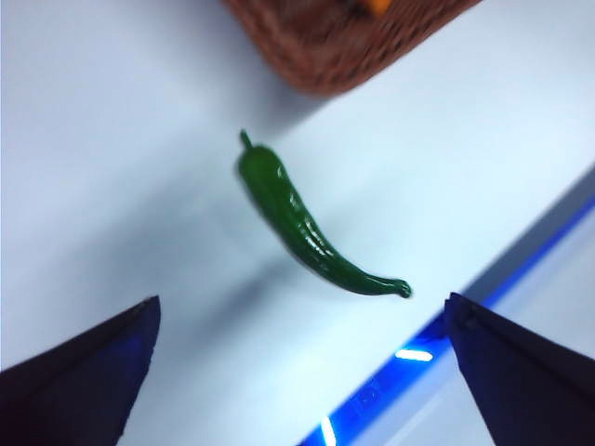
Question: i need the depth for the green chili pepper @ (307, 227)
Round it. Tell me briefly.
Answer: About 30 cm.

Question: What's the distance to the spot at (16, 108) from the camera position? Round it. Answer in a sentence.
Answer: It's roughly 31 cm from the lens.

Question: Please give distance of the spot at (482, 342) from the green chili pepper @ (307, 227). Round it. Answer in a sentence.
Answer: That's roughly 21 cm.

Question: Estimate the camera's range to the spot at (439, 173). Round it. Tell me briefly.
Answer: 34 cm.

Question: Answer this for the image: the spot at (482, 342) closer to the camera than the spot at (125, 179)?
Answer: Yes

